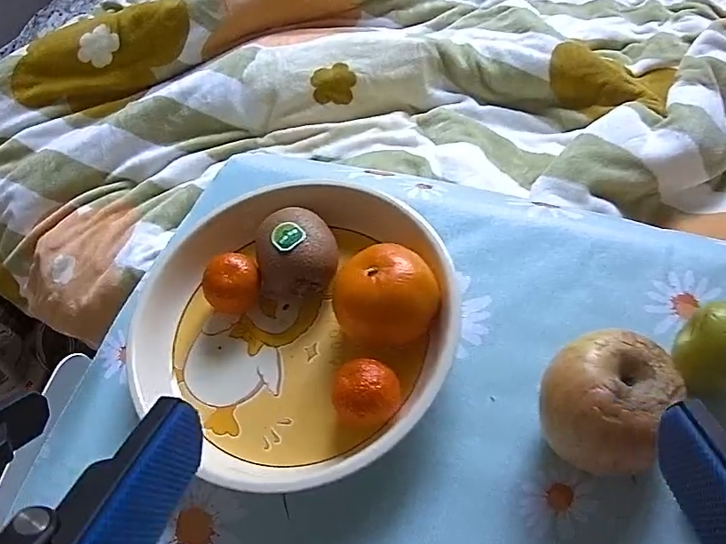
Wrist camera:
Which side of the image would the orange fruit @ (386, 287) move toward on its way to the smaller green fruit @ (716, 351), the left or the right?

Right.

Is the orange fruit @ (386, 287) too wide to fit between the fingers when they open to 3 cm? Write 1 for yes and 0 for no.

1

